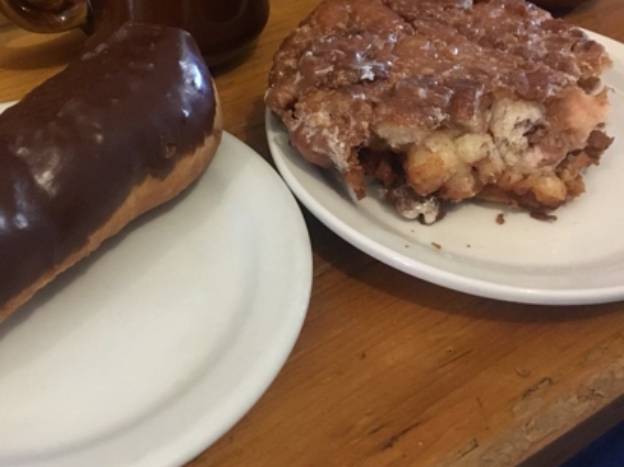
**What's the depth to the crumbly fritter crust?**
37.5 cm

